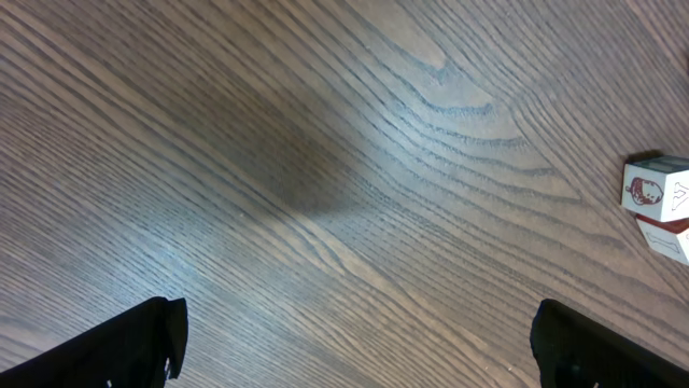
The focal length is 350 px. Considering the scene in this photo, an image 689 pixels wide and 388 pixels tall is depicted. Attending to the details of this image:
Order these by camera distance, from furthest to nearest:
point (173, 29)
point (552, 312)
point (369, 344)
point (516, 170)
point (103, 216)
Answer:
point (369, 344)
point (516, 170)
point (103, 216)
point (173, 29)
point (552, 312)

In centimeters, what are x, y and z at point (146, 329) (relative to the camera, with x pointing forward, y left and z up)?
(8.6, 4.9, -3.3)

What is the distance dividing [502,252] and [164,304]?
0.707 feet

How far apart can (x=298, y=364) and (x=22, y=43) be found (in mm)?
246

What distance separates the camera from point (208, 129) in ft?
0.641

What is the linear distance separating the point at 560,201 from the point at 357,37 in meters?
0.170

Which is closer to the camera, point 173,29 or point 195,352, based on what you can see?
point 173,29

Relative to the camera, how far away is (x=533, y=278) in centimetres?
25.0

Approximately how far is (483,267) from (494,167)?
0.234ft

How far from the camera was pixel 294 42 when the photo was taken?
18.8 centimetres

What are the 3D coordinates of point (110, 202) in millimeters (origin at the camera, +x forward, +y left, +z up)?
(200, 136, -4)

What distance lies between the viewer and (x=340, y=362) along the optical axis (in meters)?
0.252

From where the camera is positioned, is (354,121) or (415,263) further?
(415,263)

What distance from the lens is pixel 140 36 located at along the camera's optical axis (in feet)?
0.585

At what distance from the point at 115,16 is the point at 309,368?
0.244 meters

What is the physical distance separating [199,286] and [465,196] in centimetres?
18.0

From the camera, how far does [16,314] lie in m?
0.214

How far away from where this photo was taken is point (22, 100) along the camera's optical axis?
180 mm

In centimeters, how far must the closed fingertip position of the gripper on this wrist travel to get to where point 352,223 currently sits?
12.8

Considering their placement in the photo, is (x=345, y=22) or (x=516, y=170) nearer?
(x=345, y=22)

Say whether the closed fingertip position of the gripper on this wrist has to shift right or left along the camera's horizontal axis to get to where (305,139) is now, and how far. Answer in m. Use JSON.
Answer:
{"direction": "left", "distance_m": 0.023}

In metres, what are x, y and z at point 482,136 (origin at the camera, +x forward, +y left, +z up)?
(0.215, -0.084, 0.036)

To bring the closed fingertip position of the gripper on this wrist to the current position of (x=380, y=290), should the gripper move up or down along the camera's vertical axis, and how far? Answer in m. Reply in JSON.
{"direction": "down", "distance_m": 0.031}

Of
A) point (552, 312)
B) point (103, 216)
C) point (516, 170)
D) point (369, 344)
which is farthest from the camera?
point (369, 344)

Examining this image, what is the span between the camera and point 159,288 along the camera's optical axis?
0.719 feet

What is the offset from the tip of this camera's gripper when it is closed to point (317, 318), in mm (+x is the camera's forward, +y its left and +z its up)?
(144, 19, -51)

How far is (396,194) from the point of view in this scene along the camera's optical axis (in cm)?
22.0
